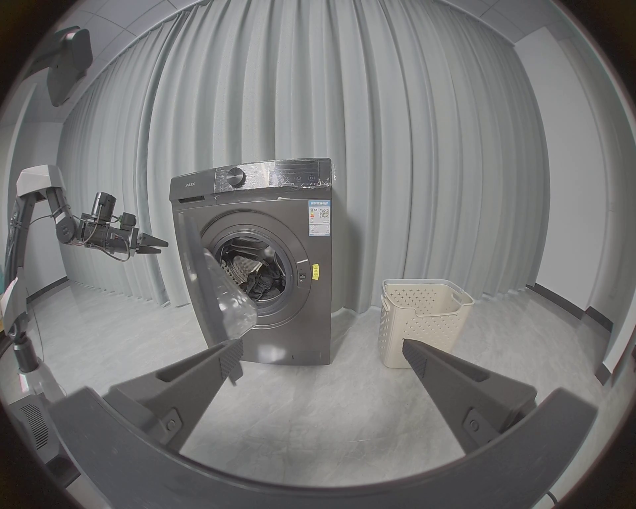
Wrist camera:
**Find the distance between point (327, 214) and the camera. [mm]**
~517 mm

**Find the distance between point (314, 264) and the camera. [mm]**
~562 mm

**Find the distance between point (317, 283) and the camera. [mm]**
~581 mm

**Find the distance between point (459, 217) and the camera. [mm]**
~913 mm

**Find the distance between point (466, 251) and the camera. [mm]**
~971 mm

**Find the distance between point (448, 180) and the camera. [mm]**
~848 mm

